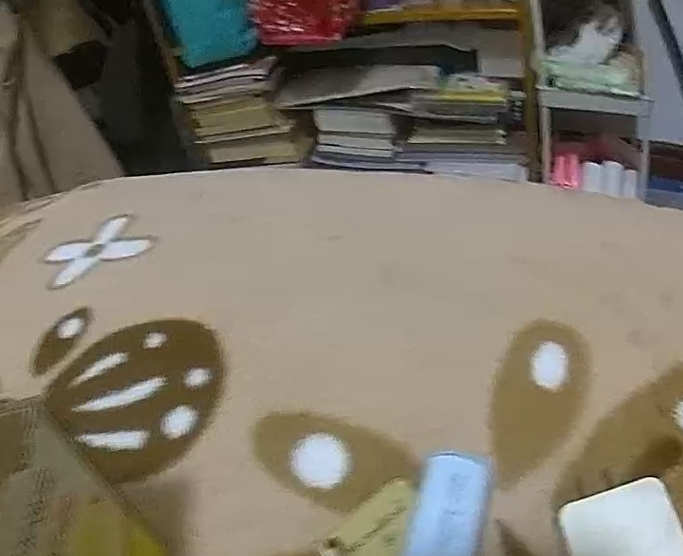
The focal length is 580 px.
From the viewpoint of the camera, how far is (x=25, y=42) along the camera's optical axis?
0.976m

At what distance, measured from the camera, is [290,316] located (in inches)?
12.85

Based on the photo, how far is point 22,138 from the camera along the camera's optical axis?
3.498 feet

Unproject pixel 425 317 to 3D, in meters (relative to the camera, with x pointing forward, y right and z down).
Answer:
(0.311, 0.045, 0.020)

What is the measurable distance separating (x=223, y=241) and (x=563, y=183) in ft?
2.670

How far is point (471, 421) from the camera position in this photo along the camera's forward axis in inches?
9.94

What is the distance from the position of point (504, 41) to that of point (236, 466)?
0.942m

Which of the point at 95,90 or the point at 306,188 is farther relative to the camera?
the point at 95,90

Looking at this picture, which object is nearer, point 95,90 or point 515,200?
point 515,200

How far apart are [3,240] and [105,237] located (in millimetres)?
181

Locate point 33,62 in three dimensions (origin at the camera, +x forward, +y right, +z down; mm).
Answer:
(1005, -591, -467)

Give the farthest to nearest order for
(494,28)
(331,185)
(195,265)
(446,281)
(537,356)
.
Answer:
1. (494,28)
2. (331,185)
3. (195,265)
4. (446,281)
5. (537,356)

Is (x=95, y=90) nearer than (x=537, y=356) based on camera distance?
No

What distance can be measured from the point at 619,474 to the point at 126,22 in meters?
1.282

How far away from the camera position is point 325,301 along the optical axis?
334 millimetres

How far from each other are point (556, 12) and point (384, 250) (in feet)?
2.730

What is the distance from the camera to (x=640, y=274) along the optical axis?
317 mm

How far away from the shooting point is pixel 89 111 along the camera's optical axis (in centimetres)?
115.4

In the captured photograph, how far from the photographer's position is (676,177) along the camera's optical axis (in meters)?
1.164

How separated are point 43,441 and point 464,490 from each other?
14.9 centimetres

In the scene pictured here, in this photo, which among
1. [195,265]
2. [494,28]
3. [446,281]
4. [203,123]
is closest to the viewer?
[446,281]

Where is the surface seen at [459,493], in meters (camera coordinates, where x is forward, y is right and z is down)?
(0.205, 0.045, 0.079)

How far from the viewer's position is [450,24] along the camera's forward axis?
973mm
